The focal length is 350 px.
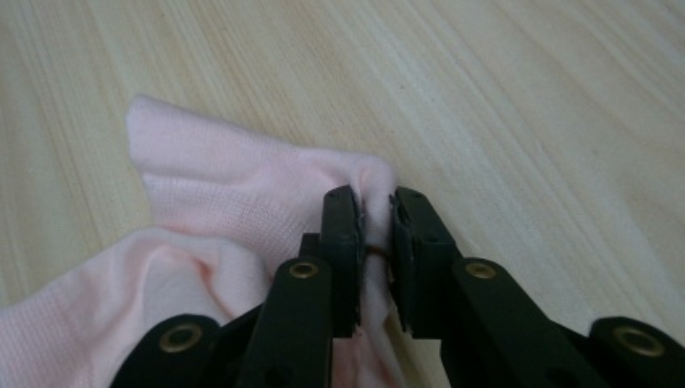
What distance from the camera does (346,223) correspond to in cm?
8.1

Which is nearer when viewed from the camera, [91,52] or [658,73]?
[658,73]

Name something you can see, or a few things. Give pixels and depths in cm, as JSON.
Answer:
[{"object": "pink cloth", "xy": [218, 201], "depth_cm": 10.1}]

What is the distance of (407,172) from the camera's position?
0.391 ft

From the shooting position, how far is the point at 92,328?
0.309 ft

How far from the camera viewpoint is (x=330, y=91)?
12.9 cm

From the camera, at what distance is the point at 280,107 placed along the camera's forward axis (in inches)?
5.10

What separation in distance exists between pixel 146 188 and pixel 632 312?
0.152 metres

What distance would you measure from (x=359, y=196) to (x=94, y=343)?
0.082 m

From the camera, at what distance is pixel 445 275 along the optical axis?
0.075 meters

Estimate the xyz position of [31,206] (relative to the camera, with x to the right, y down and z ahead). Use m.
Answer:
(-0.115, 0.004, 0.130)

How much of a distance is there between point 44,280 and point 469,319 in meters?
0.141

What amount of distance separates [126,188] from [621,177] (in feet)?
0.556

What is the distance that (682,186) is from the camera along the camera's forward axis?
0.359 feet

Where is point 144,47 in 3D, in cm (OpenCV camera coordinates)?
(-8.0, -6.0, 14.2)

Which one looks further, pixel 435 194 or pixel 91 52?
pixel 91 52

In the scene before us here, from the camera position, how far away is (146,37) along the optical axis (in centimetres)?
14.3

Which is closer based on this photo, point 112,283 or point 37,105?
point 112,283
